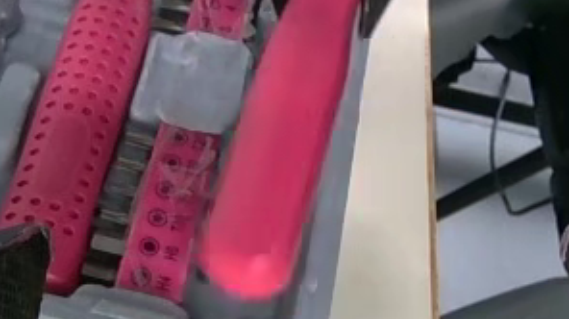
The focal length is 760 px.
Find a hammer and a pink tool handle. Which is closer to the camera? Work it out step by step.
Hammer: pixel (79, 114), depth ≈ 18.9 cm
Pink tool handle: pixel (272, 168), depth ≈ 15.4 cm
Depths: 15.4 < 18.9
Closer: pink tool handle
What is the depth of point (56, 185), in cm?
17.8
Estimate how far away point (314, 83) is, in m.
0.160
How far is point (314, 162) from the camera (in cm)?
15.7
